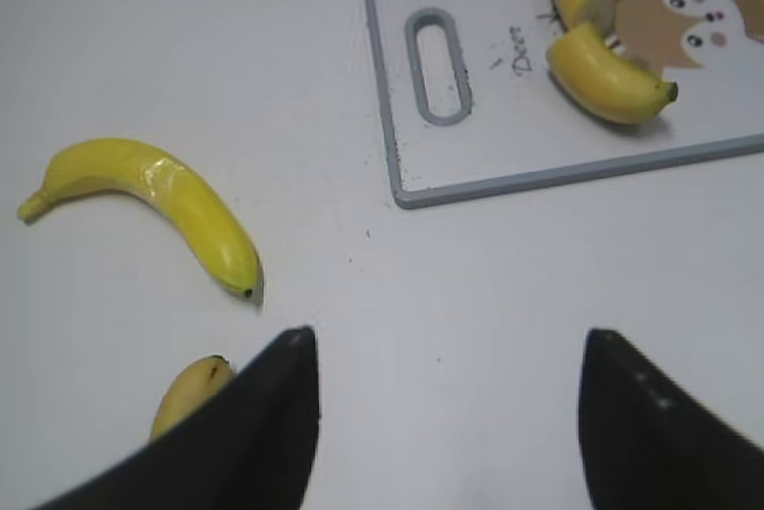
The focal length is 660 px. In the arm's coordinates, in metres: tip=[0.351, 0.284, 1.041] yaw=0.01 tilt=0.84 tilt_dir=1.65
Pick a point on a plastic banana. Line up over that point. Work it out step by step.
Plastic banana: at (614, 89)
Where the gripper would land: (478, 495)
Gap right in the image ≈ 0.094 m
Gap up in the image ≈ 0.239 m
Image right, in the arm's axes = (cos(yaw), sin(yaw)) = (cos(0.01), sin(0.01)) = (1.000, 0.010)
Image up, in the arm's axes = (-sin(yaw), cos(yaw)) = (-0.010, 1.000)
Move = gap right × image right + gap up × image up = 0.094 × (1.000, 0.010) + 0.239 × (-0.010, 1.000) = (0.092, 0.240) m
Target = tip + move = (0.351, 0.284) + (0.092, 0.240) = (0.443, 0.524) m
Distance to move = √(0.092² + 0.240²) = 0.257 m
Lined up before moving (within 0.02 m)? 0.257 ≥ 0.02, so no
